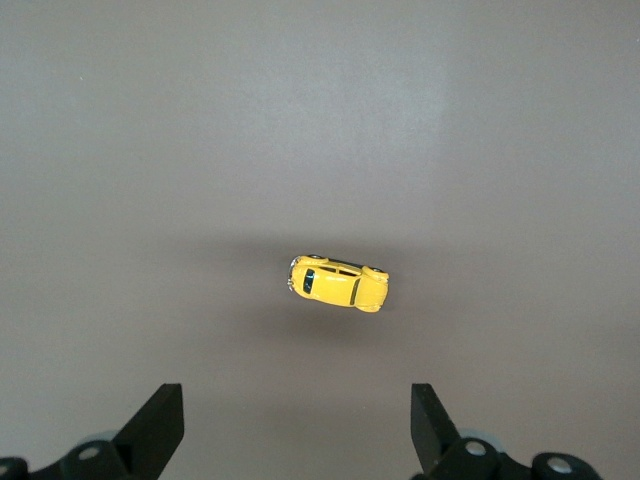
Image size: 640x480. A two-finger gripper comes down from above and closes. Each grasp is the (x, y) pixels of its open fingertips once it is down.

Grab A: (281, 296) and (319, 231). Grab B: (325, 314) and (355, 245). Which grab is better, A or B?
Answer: B

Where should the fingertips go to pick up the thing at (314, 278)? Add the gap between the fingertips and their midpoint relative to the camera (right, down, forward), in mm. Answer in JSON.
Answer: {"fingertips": [[331, 306], [345, 253]], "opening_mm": 62, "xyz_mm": [17, 40, 427]}

